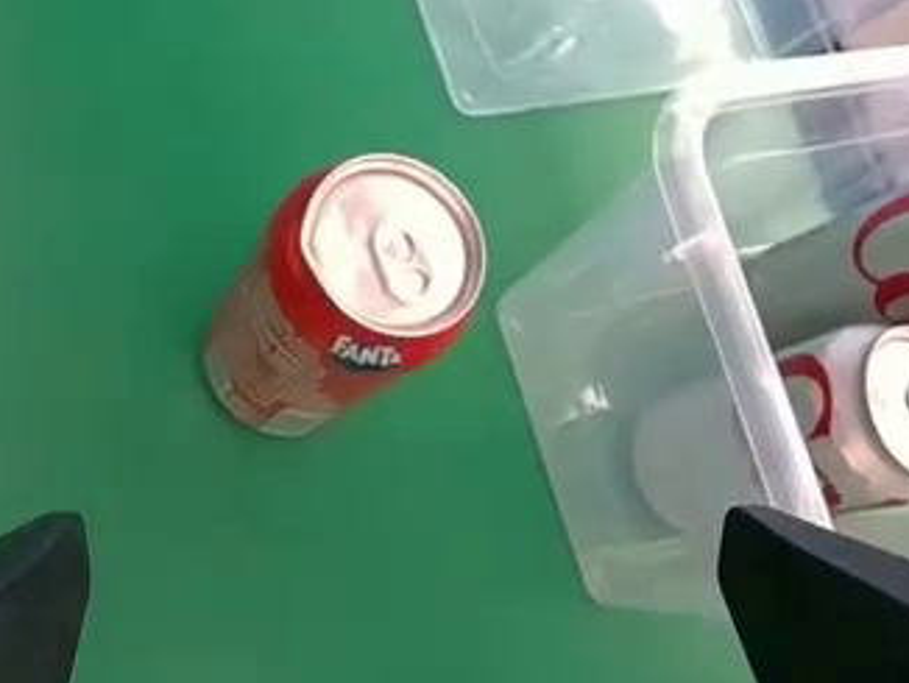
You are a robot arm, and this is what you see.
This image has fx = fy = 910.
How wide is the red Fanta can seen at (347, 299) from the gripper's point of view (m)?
0.059
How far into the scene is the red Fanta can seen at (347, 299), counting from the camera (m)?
0.249
